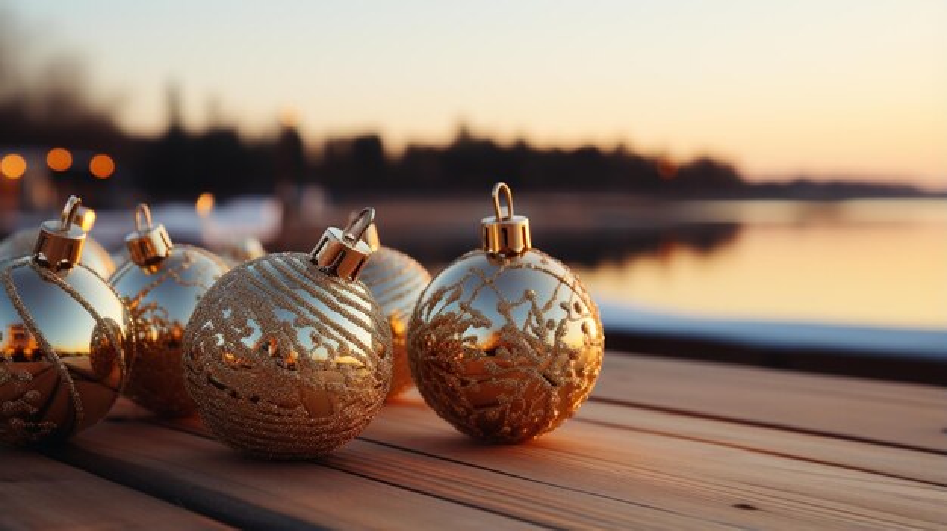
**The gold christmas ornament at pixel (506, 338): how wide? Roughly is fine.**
approximately 3in

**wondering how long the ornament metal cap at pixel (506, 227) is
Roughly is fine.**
approximately 1in

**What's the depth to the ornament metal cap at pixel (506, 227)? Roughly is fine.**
approximately 21in

